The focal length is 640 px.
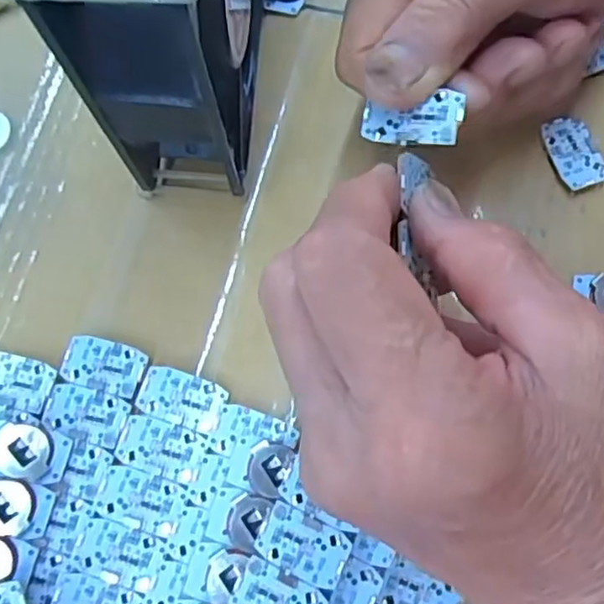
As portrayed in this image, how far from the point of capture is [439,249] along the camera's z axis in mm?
160

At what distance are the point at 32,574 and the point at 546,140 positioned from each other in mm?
241

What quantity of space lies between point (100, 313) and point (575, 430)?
7.18 inches

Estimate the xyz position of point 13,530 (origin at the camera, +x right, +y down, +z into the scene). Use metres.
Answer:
(-0.094, 0.075, 0.223)

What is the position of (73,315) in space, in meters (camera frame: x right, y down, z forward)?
(-0.087, 0.005, 0.254)

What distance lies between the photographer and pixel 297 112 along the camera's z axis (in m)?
0.263

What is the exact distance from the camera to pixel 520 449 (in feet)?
0.393

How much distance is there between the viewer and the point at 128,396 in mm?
237

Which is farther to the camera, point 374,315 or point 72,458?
point 72,458

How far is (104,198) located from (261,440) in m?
0.119

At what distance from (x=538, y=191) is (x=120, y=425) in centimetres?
17.8

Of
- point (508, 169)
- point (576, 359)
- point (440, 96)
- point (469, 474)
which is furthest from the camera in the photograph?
point (508, 169)

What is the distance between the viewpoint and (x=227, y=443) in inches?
8.97

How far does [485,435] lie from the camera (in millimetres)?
117

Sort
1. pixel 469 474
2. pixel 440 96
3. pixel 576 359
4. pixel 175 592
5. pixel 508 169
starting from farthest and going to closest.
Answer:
pixel 508 169, pixel 175 592, pixel 440 96, pixel 576 359, pixel 469 474

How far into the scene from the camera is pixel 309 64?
26.7 centimetres

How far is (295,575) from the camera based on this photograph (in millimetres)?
204

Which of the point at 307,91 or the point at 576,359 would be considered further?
the point at 307,91

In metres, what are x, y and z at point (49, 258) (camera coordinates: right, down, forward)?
(-0.099, -0.017, 0.262)

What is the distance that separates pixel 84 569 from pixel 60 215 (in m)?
0.133

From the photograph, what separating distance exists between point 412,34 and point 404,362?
0.108 metres

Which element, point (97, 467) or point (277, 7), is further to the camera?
point (277, 7)

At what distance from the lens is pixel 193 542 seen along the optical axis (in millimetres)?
221
